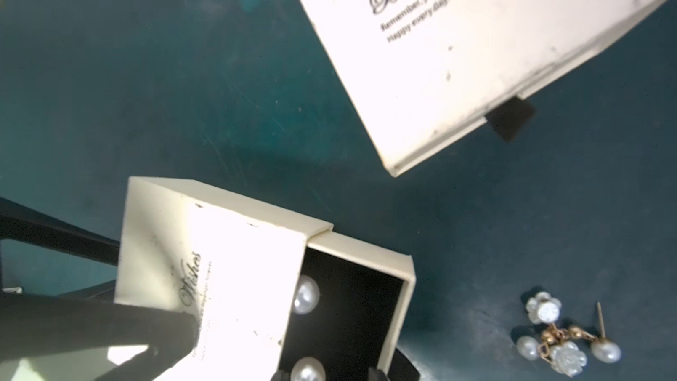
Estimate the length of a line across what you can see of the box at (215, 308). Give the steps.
Real span ≈ 11.3 cm
Edges: (117, 276), (389, 365)
Span in pixels = √((389 - 117)² + (365 - 276)²) = 286 px
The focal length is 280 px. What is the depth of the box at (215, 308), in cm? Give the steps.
Distance = focal length · real span / span in pixels = 280 · 11.3 / 286 = 11.1 cm
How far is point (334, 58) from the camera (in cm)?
8.7
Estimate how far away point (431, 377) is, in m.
0.124
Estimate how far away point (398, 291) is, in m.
0.100
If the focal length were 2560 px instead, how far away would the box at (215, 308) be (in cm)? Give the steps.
Distance = focal length · real span / span in pixels = 2560 · 11.3 / 286 = 101.1 cm
